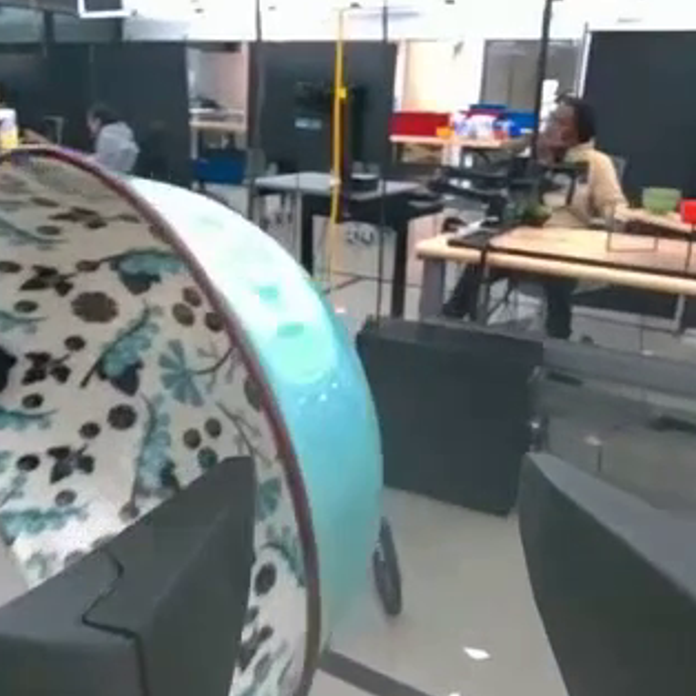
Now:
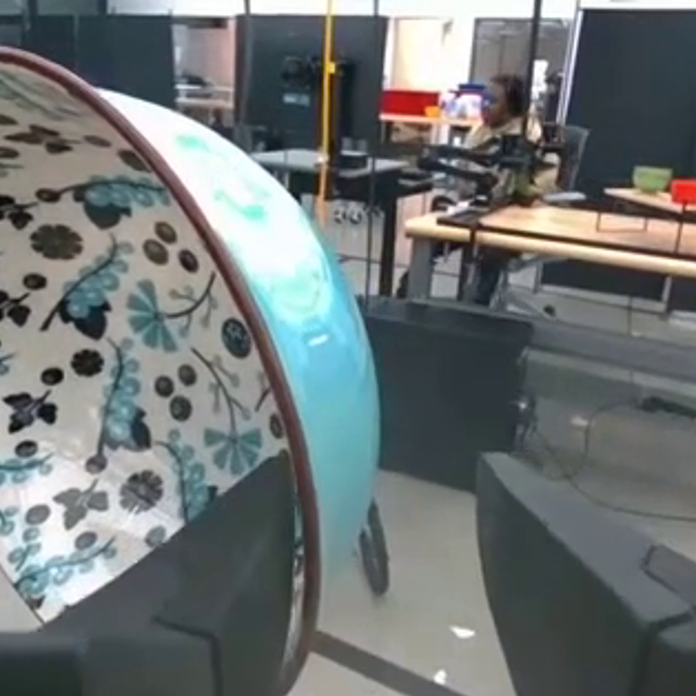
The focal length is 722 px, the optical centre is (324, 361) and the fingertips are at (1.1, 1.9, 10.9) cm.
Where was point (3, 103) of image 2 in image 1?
[48, 189]
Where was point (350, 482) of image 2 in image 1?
[355, 515]
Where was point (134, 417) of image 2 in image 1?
[164, 468]
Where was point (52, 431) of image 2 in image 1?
[89, 481]
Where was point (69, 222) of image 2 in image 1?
[106, 289]
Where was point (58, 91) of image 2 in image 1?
[97, 184]
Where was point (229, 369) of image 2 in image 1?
[251, 421]
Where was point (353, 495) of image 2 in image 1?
[359, 526]
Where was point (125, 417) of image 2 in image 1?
[156, 468]
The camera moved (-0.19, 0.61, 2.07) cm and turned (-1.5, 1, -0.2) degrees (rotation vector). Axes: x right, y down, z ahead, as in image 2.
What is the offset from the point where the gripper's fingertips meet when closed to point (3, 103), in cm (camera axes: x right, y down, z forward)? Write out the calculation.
Match in image 1: (48, 189)
Lens distortion: small
With the camera's turn undone = (48, 189) rotated by (1.5, -1, 0.2) degrees = (32, 167)
Shift in y = 167 − 103 = 64 px
Pixels from centre = 167 − 361 = -194 px
Depth = (focal length × move down − pixels from centre × move ahead) ÷ shift = (722 × 0.61 − (-194) × 2.07) ÷ 64 = (440.42 − (-401.58)) ÷ 64 = 842 ÷ 64 = 13.2 cm
Right of the camera = (x − centre x) × depth ÷ focal length = (3 − 324) × 13.2 ÷ 722 = -5.9 cm
Down from the camera = (y − centre y) × depth ÷ focal length = (103 − 361) × 13.2 ÷ 722 = -4.7 cm
From the fingertips = (right, down, depth) − fingertips = (-5.9, -4.7, 13.2) − (1.1, 1.9, 10.9) = (-7.0, -6.6, 2.3) cm
Would the fingertips close on that exact spot? no
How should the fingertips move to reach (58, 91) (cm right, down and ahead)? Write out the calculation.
Match in image 1: (97, 184)
Lens distortion: small
With the camera's turn undone = (97, 184) rotated by (1.5, -1, 0.2) degrees = (82, 162)
Shift in y = 162 − 91 = 71 px
Pixels from centre = 162 − 361 = -199 px
Depth = (focal length × move down − pixels from centre × move ahead) ÷ shift = (722 × 0.61 − (-199) × 2.07) ÷ 71 = (440.42 − (-411.93)) ÷ 71 = 852.35 ÷ 71 = 12.0 cm
Right of the camera = (x − centre x) × depth ÷ focal length = (58 − 324) × 12.0 ÷ 722 = -4.4 cm
Down from the camera = (y − centre y) × depth ÷ focal length = (91 − 361) × 12.0 ÷ 722 = -4.5 cm
From the fingertips = (right, down, depth) − fingertips = (-4.4, -4.5, 12.0) − (1.1, 1.9, 10.9) = (-5.5, -6.4, 1.1) cm
Would the fingertips close on that exact spot? no
